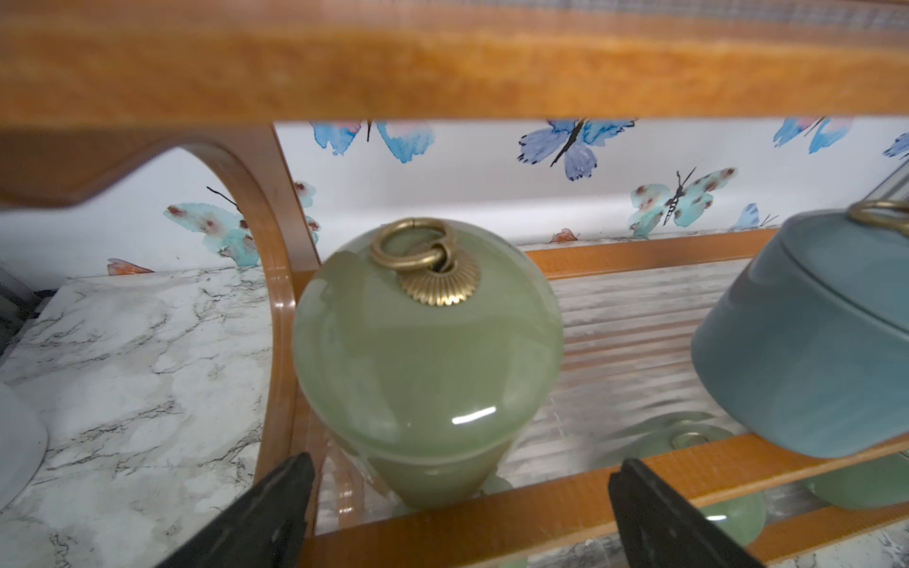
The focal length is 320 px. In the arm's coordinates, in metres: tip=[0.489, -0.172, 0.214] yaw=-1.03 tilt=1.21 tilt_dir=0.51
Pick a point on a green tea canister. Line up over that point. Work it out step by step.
Green tea canister: pixel (427, 355)
Going straight down, the gripper lands at: (459, 469)
Gap right in the picture ≈ -0.010 m
Gap up in the picture ≈ 0.012 m
Picture right, in the arm's axes = (cos(yaw), sin(yaw)) = (cos(-1.03), sin(-1.03)) = (0.515, -0.857)
Picture up, in the arm's axes = (-sin(yaw), cos(yaw)) = (0.857, 0.515)
Move = gap right * picture right + gap up * picture up = -0.010 * (0.515, -0.857) + 0.012 * (0.857, 0.515) = (0.005, 0.015) m
New position = tip + move = (0.489, -0.172) + (0.005, 0.015) = (0.494, -0.157) m
Distance to move = sqrt(0.005^2 + 0.015^2) = 0.016 m
Lined up already (within 0.02 m)? 0.016 < 0.02, so yes
